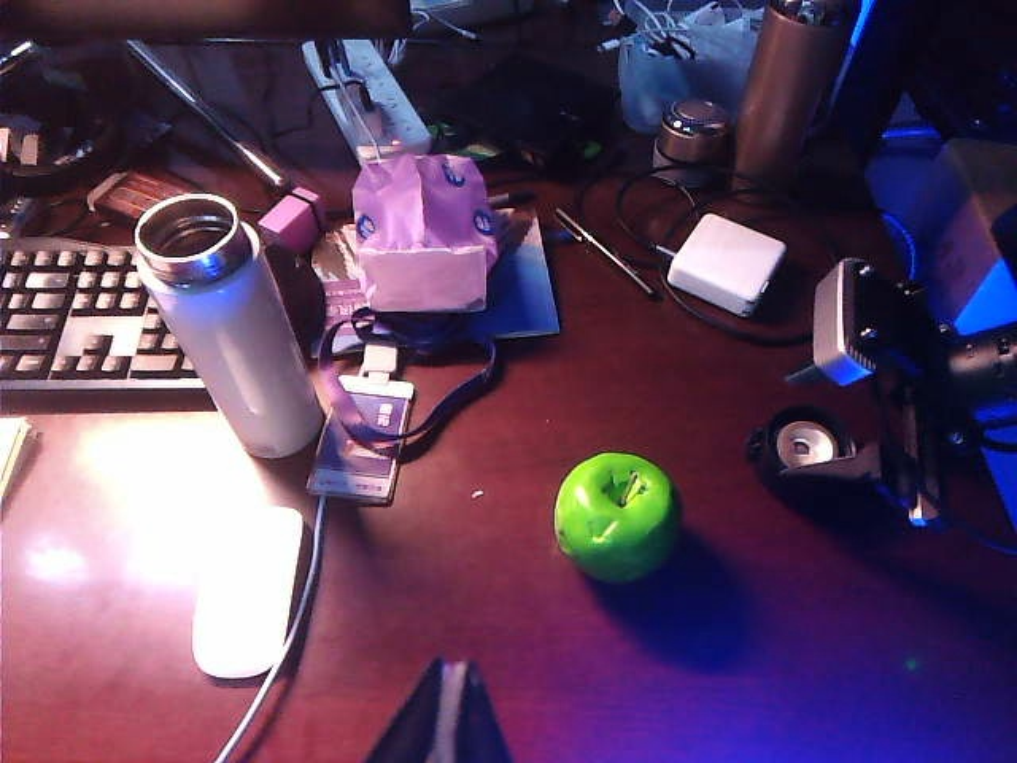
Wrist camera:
> If you measured the white mouse seen at (251, 555) with a tape, what would you get along its longest side (inches)? Leave out the unit.
4.4
> Determine whether the white mouse seen at (251, 555) is wider than 4 inches.
no
> How far do you reckon the green apple seen at (615, 507) is from the white bottle seen at (202, 269) (inches)? Leave out the unit.
10.8
> teleop here, will the white bottle seen at (202, 269) fit between the pads at 5 inches open?
yes
> 5.9 inches of clearance, enough for the green apple seen at (615, 507)?
yes
> Find the distance between the white bottle seen at (202, 269) and the camera. Report lengths in inches. Leave out the unit.
15.7
